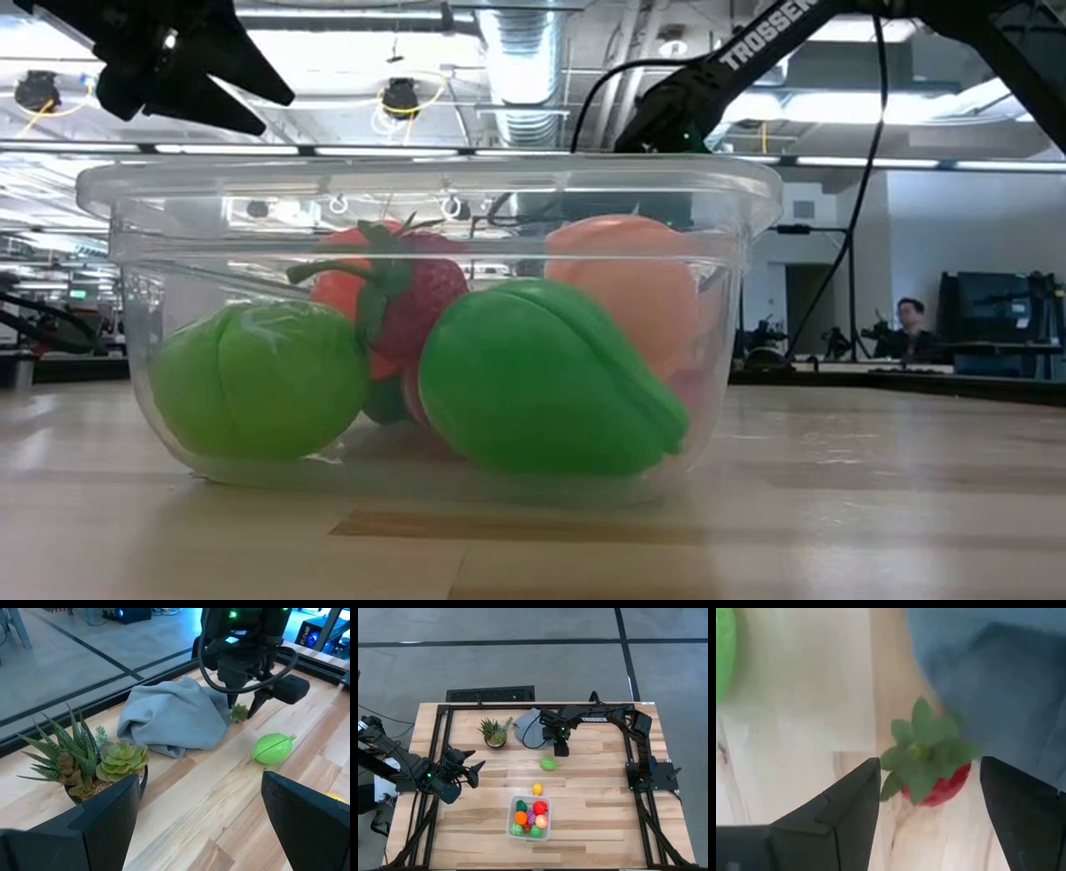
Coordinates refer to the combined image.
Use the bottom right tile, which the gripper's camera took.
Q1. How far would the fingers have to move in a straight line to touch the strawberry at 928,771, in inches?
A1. 0.1

